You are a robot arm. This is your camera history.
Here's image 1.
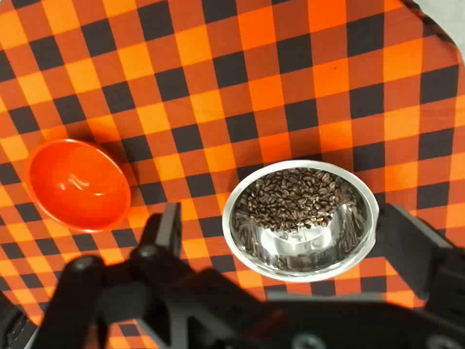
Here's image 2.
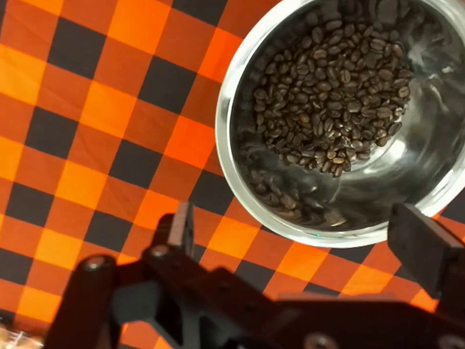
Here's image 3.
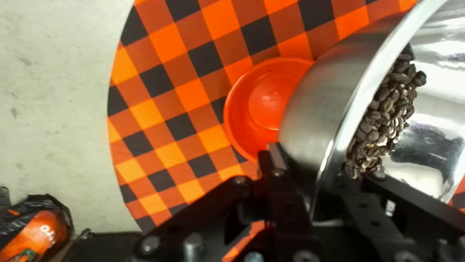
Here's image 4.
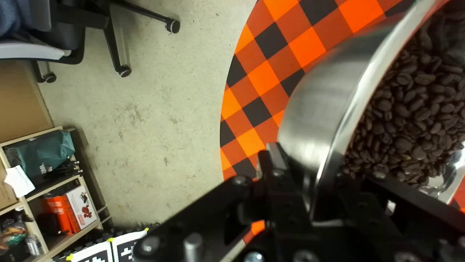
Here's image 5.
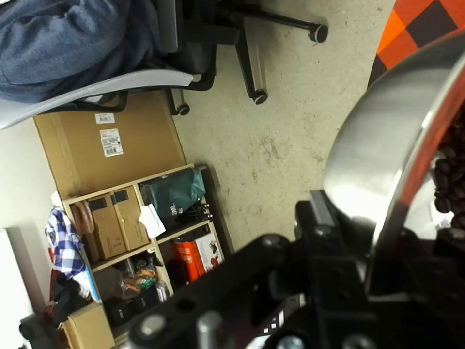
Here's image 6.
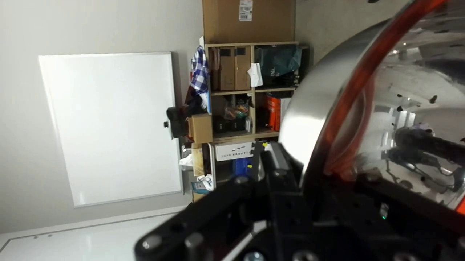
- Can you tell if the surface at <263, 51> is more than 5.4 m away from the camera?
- No.
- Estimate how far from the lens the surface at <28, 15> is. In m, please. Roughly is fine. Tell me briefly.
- Depth: 2.57 m.
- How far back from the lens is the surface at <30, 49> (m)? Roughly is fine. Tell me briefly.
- The camera is 2.65 m from the surface at <30, 49>.
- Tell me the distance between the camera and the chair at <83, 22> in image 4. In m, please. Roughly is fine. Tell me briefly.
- 1.00 m or so.
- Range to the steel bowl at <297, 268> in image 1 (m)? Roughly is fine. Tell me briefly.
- 0.53 m.
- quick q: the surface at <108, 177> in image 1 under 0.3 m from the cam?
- No.
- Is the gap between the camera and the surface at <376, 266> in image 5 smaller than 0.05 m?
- No.
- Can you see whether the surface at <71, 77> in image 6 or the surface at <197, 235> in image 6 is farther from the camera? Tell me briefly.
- The surface at <71, 77> in image 6 lies farther out.
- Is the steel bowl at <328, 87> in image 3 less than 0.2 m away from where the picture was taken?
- Yes.
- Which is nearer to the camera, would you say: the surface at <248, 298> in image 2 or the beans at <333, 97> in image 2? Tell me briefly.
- The closer one is the surface at <248, 298> in image 2.
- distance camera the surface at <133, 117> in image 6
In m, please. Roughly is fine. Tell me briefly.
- About 3.01 m.
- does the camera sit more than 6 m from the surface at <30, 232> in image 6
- No.
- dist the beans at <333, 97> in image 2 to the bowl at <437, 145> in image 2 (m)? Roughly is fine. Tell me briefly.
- About 0.09 m apart.
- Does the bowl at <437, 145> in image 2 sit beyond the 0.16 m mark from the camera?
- Yes.
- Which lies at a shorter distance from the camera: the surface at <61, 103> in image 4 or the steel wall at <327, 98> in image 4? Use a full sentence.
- The steel wall at <327, 98> in image 4 is the nearer one.
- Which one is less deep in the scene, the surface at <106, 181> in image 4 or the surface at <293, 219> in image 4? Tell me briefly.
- The surface at <293, 219> in image 4.
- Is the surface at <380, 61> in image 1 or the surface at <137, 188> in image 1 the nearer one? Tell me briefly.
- Going with the surface at <380, 61> in image 1.
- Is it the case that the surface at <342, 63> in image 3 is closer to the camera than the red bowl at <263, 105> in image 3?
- Yes.
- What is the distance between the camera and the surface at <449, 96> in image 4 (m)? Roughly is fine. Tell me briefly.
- 0.19 m, roughly.
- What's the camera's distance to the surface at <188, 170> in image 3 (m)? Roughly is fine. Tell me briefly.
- The depth is 0.47 m.
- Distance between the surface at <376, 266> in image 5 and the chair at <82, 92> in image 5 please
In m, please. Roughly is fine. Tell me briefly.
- Estimated: 1.42 m.
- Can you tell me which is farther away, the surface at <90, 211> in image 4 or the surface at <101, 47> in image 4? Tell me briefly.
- It would be the surface at <90, 211> in image 4.
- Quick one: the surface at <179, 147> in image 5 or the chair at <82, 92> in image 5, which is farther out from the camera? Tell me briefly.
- The surface at <179, 147> in image 5 is farther.
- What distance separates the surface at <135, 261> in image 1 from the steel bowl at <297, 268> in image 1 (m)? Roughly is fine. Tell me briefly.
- I get 0.45 m.
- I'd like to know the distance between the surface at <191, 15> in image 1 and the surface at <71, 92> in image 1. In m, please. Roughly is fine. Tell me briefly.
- It comes to 0.21 m.
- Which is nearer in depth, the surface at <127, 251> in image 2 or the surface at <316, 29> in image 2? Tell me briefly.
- The surface at <316, 29> in image 2 is nearer the lens.
